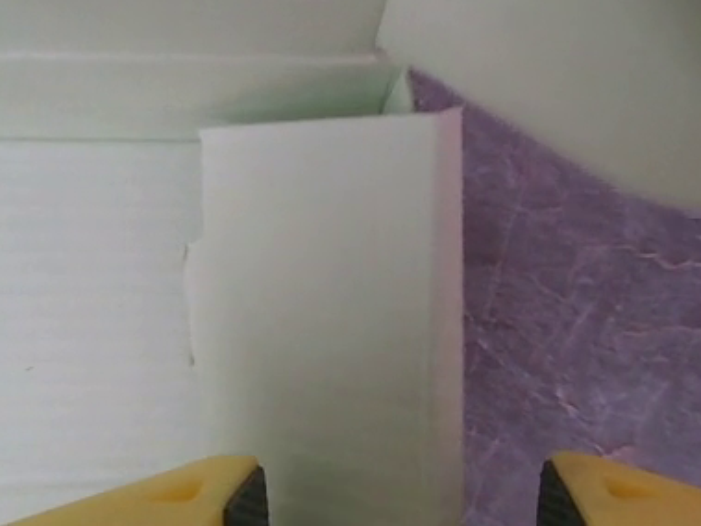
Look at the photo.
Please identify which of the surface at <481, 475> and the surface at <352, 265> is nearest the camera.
the surface at <352, 265>
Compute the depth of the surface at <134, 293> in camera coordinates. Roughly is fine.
13 centimetres
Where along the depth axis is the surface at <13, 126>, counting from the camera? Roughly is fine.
12 centimetres
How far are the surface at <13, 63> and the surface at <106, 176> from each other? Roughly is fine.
2 centimetres
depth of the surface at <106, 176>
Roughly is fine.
12 centimetres
